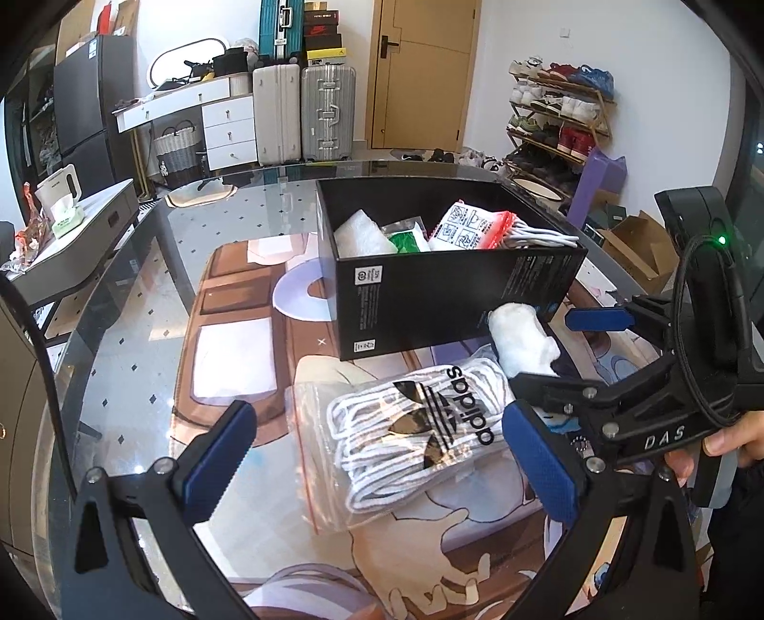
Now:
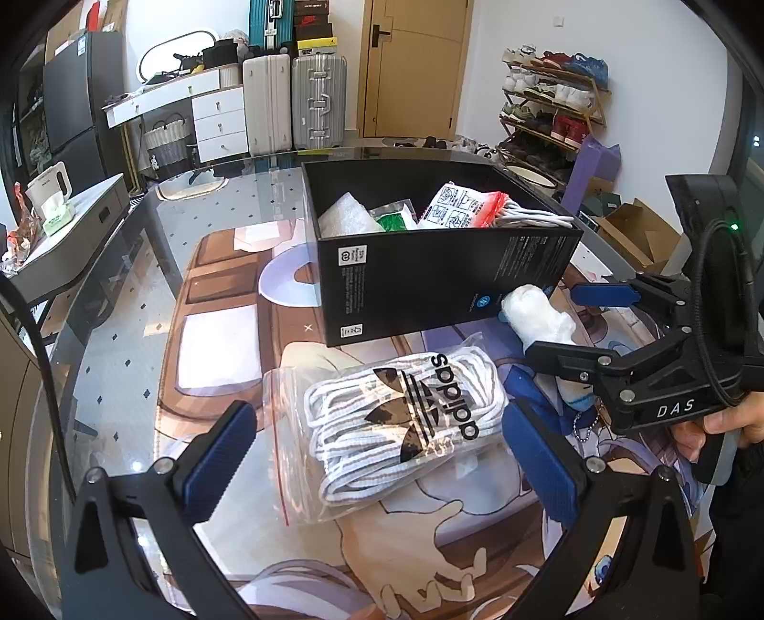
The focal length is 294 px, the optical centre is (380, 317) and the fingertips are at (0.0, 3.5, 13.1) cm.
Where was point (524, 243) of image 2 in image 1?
[530, 262]
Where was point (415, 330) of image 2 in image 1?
[425, 345]
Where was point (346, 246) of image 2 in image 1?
[363, 267]
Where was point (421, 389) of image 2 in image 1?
[438, 399]
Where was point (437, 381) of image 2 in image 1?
[453, 392]
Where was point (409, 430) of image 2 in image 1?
[430, 438]
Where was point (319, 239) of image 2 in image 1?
[337, 259]
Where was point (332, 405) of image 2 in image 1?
[355, 417]
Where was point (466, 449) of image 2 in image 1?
[476, 456]
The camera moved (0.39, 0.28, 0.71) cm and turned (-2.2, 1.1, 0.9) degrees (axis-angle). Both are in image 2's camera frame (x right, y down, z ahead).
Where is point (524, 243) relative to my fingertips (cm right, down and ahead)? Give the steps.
In image 1: (530, 262)
Lens distortion: too large to triangulate
Depth ≈ 15.4 cm
Right of the camera ≈ 8.4 cm
Down from the camera ≈ -4.3 cm
From the fingertips = (right, down, depth) - fingertips = (8.4, -4.3, 15.4) - (0.0, 3.5, 13.1) = (8.4, -7.8, 2.3) cm
Between the fingers? no
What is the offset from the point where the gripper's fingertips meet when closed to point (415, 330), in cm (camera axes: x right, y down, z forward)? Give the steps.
In image 1: (425, 345)
Lens distortion: small
Without the rotation = (425, 345) rotated by (2.2, -1.1, -0.9) degrees = (419, 333)
Shift in x = 419 - 415 = 4 px, too small to triangulate
Depth ≈ 18.6 cm
Right of the camera = (x - centre x) · depth / focal length = (415 - 380) · 18.6 / 294 = 2.2 cm
Down from the camera = (y - centre y) · depth / focal length = (330 - 317) · 18.6 / 294 = 0.8 cm
From the fingertips = (right, down, depth) - fingertips = (2.2, 0.8, 18.6) - (0.0, 3.5, 13.1) = (2.2, -2.7, 5.5) cm
Between the fingers? no
